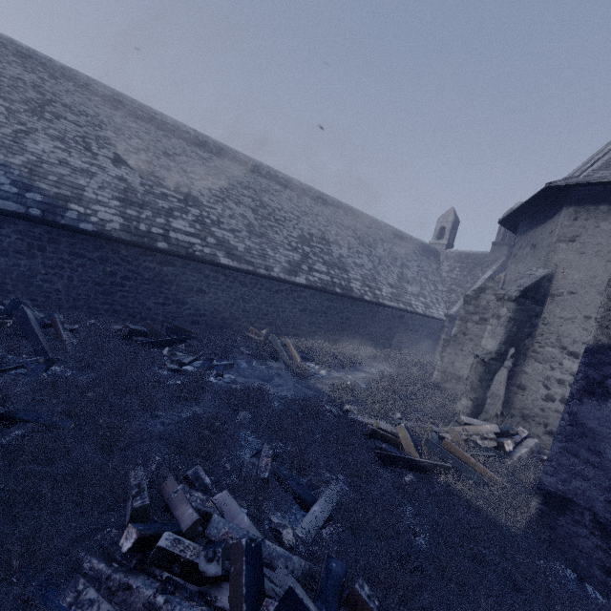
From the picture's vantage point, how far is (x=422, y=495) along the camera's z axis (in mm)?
4773

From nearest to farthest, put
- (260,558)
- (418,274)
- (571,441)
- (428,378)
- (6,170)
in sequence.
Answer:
(260,558)
(571,441)
(6,170)
(428,378)
(418,274)

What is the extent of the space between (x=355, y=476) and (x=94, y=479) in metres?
3.38

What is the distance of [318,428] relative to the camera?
243 inches

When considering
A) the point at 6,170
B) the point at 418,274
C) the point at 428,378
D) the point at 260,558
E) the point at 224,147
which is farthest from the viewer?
the point at 418,274

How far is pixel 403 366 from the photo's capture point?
45.8 ft

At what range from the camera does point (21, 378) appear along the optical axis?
191 inches

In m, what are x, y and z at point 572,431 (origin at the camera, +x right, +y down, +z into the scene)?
(3.95, 1.87, 4.52)

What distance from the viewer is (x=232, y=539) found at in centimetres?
289

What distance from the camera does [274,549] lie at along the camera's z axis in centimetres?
298

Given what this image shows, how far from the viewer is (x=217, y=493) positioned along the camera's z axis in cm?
366

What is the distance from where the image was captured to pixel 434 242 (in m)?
29.3

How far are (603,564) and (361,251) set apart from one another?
16.3 m

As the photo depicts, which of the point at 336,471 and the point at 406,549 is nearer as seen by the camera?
the point at 406,549

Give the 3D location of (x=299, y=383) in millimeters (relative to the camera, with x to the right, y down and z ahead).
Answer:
(-184, 2308, 9062)

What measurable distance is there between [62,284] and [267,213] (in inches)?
362

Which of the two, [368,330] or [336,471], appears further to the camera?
[368,330]

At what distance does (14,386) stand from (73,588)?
3.63 metres

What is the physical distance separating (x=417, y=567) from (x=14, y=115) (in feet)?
49.6

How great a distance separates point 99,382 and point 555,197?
12.7 metres

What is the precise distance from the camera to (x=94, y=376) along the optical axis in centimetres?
538

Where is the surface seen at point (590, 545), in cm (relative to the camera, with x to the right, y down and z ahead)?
(389, 328, 417)
